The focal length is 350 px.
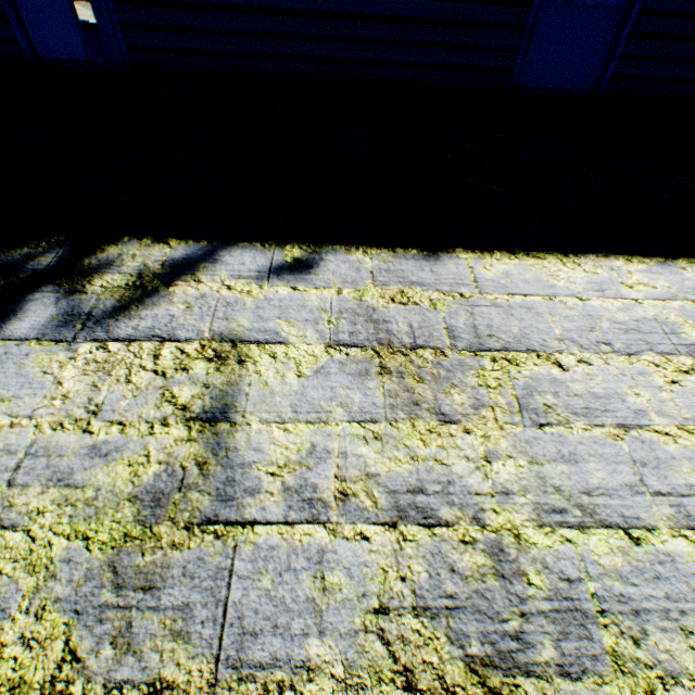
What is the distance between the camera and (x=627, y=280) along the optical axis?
2.01 metres

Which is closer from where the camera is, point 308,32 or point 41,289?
point 41,289

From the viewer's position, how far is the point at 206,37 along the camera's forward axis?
345 centimetres

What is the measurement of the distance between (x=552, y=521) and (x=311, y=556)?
2.77 ft

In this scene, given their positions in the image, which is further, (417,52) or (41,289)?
(417,52)

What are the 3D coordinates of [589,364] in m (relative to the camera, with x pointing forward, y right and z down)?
(1.64, 1.14, 0.08)

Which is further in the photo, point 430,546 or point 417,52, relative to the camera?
point 417,52

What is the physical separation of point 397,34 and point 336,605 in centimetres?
460

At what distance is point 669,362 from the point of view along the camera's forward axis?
5.48ft

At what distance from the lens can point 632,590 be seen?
43.7 inches

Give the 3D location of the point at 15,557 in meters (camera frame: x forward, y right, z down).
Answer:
(1.08, -1.03, 0.66)

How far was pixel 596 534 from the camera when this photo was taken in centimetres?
120

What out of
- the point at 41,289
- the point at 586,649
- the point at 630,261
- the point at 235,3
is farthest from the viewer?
the point at 235,3

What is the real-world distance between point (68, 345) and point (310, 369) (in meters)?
1.09

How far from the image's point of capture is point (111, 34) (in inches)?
300

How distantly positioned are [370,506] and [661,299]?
1994mm

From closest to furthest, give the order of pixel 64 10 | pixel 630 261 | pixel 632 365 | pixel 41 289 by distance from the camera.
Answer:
pixel 632 365 → pixel 41 289 → pixel 630 261 → pixel 64 10

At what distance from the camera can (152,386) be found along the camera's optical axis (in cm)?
146

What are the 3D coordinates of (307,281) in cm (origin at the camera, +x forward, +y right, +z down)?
(188, -21, -36)

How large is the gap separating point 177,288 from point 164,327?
0.26 meters

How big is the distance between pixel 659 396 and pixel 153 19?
505cm

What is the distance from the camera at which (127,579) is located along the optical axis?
107 cm

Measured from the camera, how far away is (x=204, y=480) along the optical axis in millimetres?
1247
